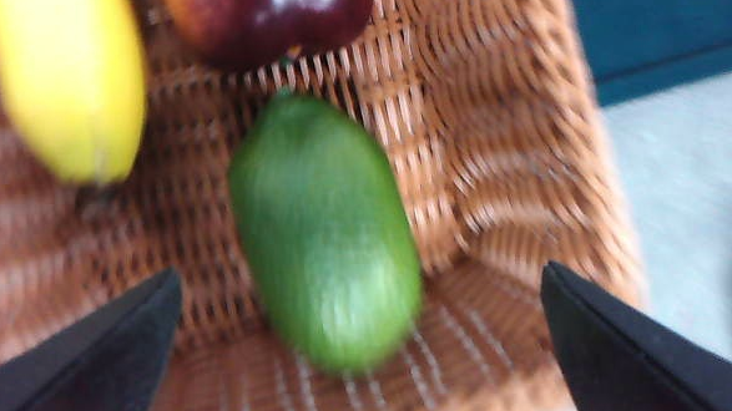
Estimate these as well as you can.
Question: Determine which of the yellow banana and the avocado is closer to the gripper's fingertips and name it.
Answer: the avocado

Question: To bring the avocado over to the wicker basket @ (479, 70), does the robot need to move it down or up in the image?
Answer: up

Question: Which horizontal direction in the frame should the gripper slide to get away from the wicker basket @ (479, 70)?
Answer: left

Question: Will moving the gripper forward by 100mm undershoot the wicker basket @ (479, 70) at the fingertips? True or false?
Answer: false

